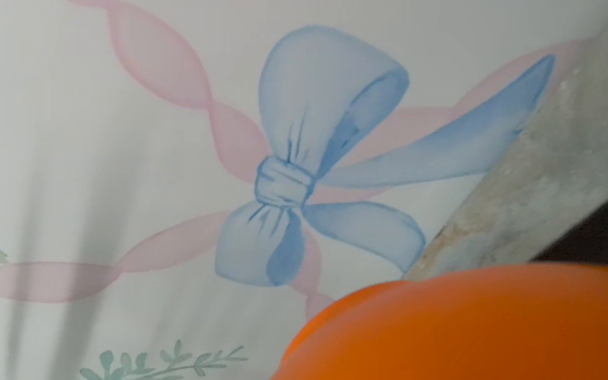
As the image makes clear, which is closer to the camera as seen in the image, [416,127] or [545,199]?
[545,199]

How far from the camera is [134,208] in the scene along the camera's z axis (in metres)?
0.26

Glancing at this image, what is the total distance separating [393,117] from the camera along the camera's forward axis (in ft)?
0.80

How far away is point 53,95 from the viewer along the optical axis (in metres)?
0.21

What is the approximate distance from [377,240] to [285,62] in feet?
0.37

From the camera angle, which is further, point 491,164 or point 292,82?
point 491,164

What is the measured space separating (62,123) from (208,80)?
0.07 metres

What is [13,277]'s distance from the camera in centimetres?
27.2

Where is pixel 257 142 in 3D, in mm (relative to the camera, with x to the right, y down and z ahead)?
(-24, -20, 242)

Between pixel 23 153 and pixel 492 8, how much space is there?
0.680 ft

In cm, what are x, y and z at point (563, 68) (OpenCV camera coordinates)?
(10.1, -4.3, 24.2)

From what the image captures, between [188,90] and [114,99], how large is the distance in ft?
0.11

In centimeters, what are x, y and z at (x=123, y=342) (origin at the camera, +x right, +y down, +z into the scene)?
(-12.3, 9.7, 31.9)

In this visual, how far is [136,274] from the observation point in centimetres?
28.4

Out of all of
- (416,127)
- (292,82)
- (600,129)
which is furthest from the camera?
(416,127)

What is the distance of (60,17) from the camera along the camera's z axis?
19.6cm

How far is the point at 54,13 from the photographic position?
19.4 cm

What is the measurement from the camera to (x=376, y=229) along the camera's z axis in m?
0.28

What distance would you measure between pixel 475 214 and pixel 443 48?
0.225ft

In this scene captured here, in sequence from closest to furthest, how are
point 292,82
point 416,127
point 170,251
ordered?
point 292,82 < point 416,127 < point 170,251

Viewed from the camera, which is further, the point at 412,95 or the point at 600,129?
the point at 412,95

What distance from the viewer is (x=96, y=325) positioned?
306 mm

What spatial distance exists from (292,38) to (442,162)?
9.5 cm
